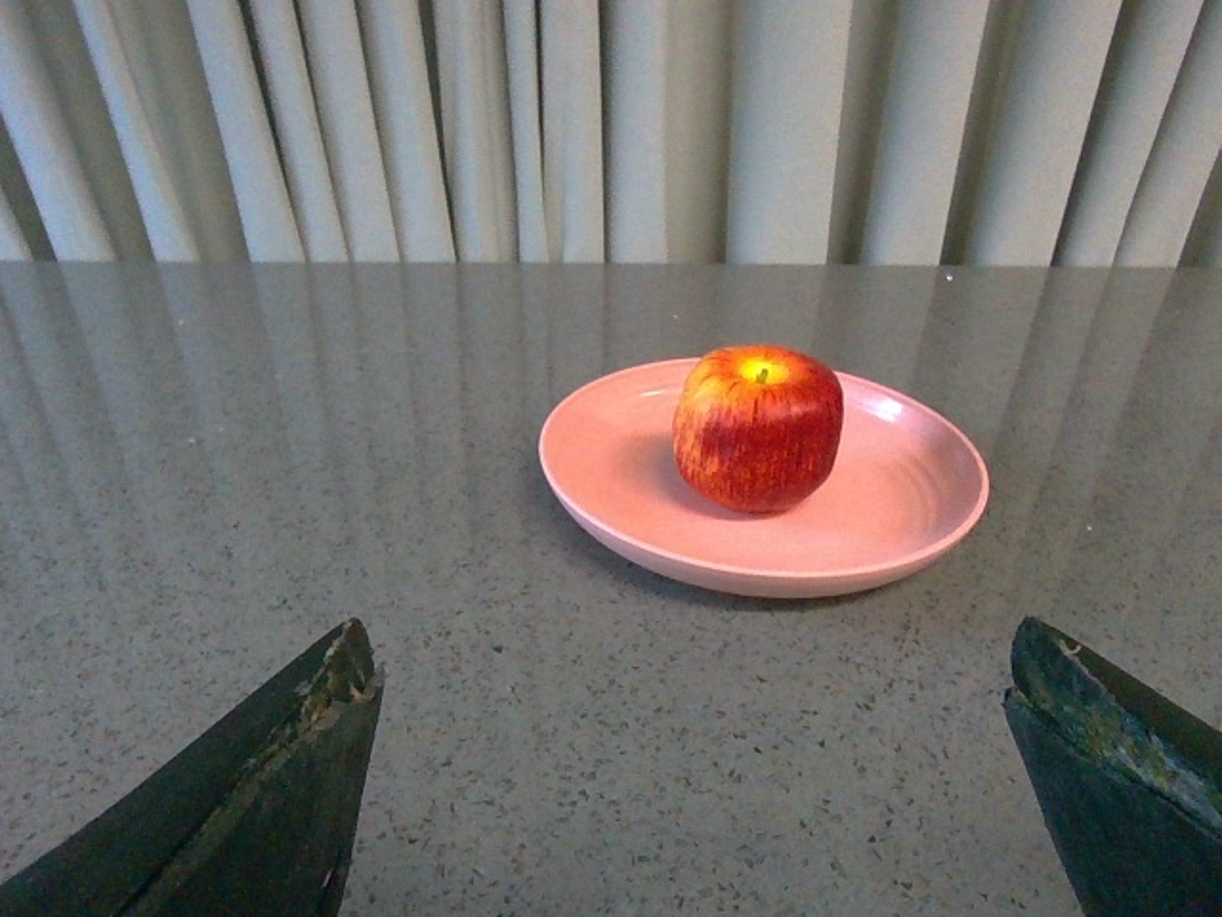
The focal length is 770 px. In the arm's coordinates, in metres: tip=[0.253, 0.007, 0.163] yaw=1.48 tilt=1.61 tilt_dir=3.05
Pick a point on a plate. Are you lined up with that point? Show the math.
Plate: at (902, 497)
Spot straight below the gripper: below the image
Gap right in the image: about 0.126 m
Gap up in the image: about 0.215 m
Image right, in the arm's axes = (cos(yaw), sin(yaw)) = (cos(1.48), sin(1.48)) = (0.091, 0.996)
Image up, in the arm's axes = (-sin(yaw), cos(yaw)) = (-0.996, 0.091)
Move = gap right * image right + gap up * image up = 0.126 * (0.091, 0.996) + 0.215 * (-0.996, 0.091) = (-0.203, 0.145) m
Goal = tip + move = (0.253, 0.007) + (-0.203, 0.145) = (0.050, 0.152) m
Distance to move = sqrt((-0.203)^2 + 0.145^2) = 0.249 m
Lined up (within 0.02 m)? 0.249 >= 0.02, so no
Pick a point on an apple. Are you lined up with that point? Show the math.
Apple: at (760, 405)
Spot straight below the gripper: below the image
Gap right in the image: about 0.051 m
Gap up in the image: about 0.190 m
Image right, in the arm's axes = (cos(yaw), sin(yaw)) = (cos(1.48), sin(1.48)) = (0.091, 0.996)
Image up, in the arm's axes = (-sin(yaw), cos(yaw)) = (-0.996, 0.091)
Move = gap right * image right + gap up * image up = 0.051 * (0.091, 0.996) + 0.190 * (-0.996, 0.091) = (-0.185, 0.068) m
Goal = tip + move = (0.253, 0.007) + (-0.185, 0.068) = (0.068, 0.075) m
Distance to move = sqrt((-0.185)^2 + 0.068^2) = 0.197 m
Lined up (within 0.02 m)? 0.197 >= 0.02, so no
